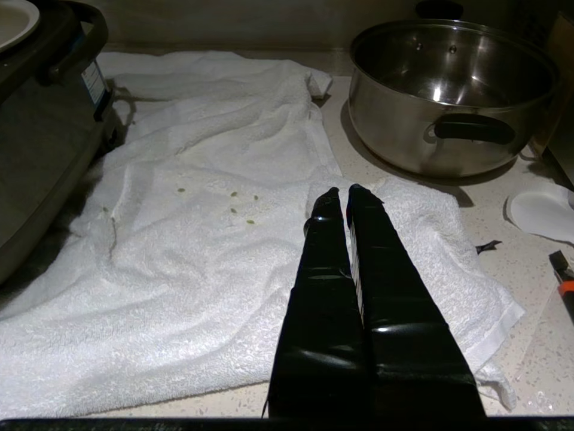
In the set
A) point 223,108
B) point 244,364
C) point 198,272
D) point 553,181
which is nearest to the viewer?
point 244,364

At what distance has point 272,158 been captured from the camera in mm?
497

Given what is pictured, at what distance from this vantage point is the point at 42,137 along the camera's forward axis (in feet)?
1.19

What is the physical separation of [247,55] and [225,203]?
346 mm

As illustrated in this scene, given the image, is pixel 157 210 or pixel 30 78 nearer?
pixel 30 78

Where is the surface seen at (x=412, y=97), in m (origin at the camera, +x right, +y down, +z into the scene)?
(0.132, -0.123, 0.395)

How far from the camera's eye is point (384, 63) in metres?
0.54

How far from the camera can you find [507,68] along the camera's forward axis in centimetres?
49.8

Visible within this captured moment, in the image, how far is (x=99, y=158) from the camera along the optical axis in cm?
47.5

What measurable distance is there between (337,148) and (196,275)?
25.9 cm

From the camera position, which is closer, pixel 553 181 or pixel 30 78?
pixel 30 78

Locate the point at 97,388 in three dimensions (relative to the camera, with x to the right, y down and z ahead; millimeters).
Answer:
(-142, 131, 303)

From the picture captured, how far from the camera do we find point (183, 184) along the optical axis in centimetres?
46.0

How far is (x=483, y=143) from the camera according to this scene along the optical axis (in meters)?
0.40

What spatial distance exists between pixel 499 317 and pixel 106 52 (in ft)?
2.30

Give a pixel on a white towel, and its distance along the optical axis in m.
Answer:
(173, 252), 0.390 m

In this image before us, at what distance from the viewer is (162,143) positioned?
0.50m

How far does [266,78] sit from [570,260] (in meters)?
0.47
